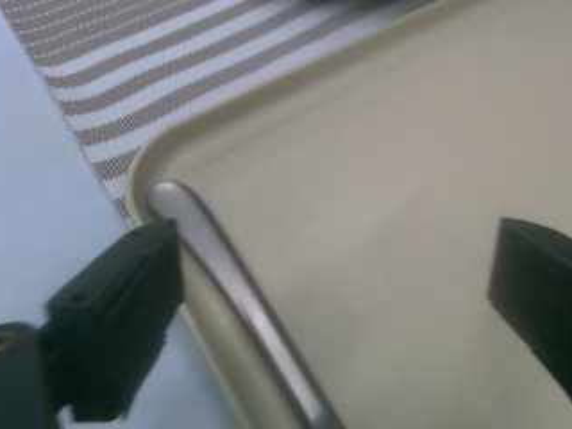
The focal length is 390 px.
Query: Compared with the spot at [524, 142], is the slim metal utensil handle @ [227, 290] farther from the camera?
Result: no
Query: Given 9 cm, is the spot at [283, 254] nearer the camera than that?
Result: no
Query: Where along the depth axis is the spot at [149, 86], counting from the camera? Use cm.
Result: It's about 20.2 cm away.
